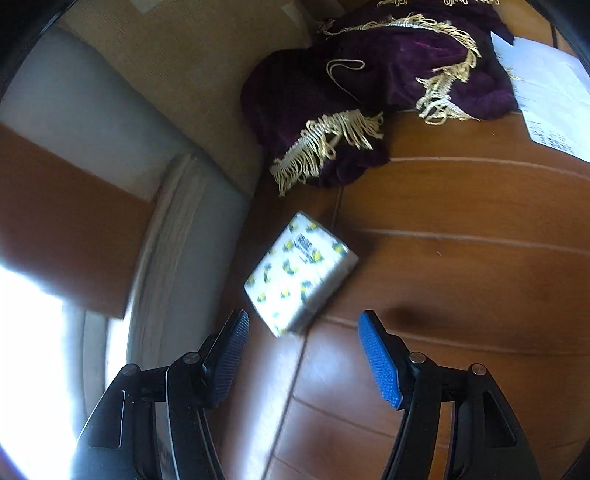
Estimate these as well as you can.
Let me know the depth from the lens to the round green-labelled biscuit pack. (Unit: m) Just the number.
Round green-labelled biscuit pack not found

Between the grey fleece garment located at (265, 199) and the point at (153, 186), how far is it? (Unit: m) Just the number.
No grey fleece garment in this image

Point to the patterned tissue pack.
(301, 271)

